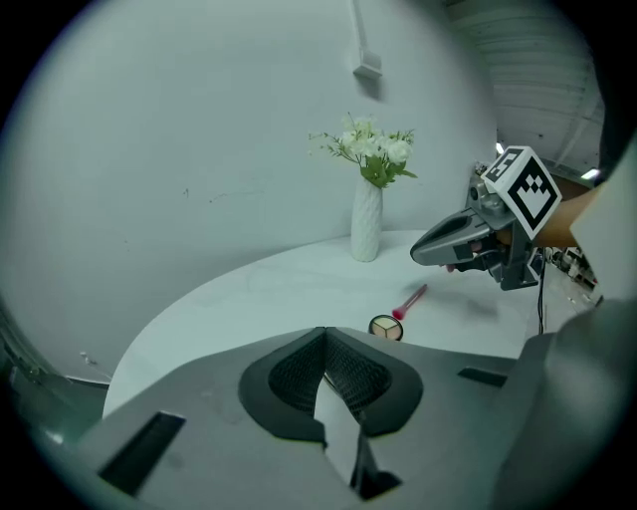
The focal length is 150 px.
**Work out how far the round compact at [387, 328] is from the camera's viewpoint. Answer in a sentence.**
Looking through the camera, the round compact at [387, 328] is about 18.7 cm away.

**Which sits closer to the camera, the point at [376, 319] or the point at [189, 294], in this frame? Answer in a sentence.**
Comparing how far the point at [376, 319] and the point at [189, 294] are from the camera, the nearer is the point at [376, 319].

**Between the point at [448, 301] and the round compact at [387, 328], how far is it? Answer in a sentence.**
Between the round compact at [387, 328] and the point at [448, 301], the distance is 15.4 cm.

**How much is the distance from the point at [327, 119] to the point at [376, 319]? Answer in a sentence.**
The estimated distance from the point at [376, 319] to the point at [327, 119] is 48.7 cm.

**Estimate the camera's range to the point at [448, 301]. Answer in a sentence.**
The depth at the point at [448, 301] is 22.7 cm.

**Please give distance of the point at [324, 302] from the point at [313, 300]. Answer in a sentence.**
The real-world distance between the point at [324, 302] and the point at [313, 300] is approximately 2.2 cm.

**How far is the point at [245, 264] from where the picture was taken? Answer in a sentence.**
From the viewpoint of this photo, the point at [245, 264] is 41.8 cm away.

